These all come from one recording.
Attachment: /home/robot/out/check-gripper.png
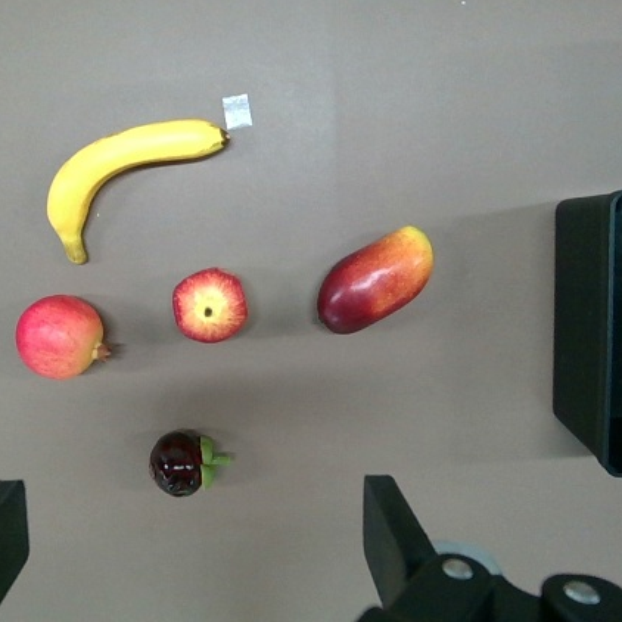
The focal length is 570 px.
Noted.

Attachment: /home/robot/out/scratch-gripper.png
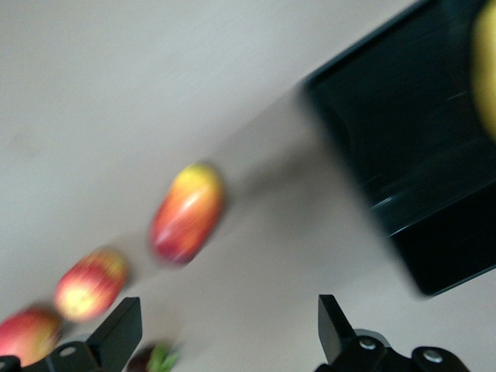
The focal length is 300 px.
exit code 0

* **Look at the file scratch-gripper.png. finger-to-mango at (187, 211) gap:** 160 mm
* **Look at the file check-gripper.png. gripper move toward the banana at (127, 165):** 88 mm to the left; 130 mm up; 369 mm forward
